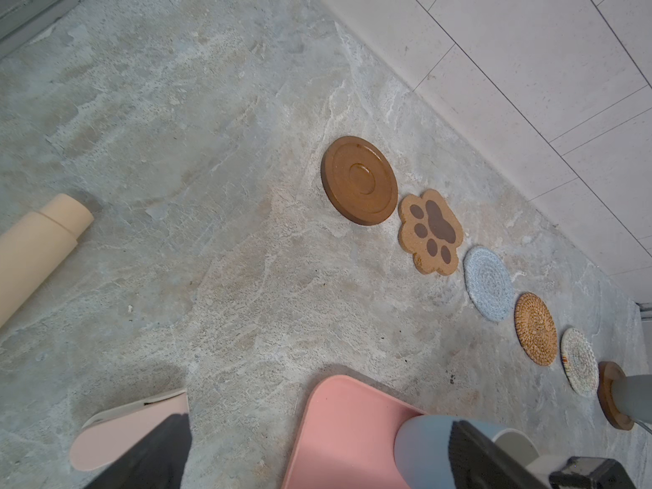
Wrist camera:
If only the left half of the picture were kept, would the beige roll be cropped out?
no

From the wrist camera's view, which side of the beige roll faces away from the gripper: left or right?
left

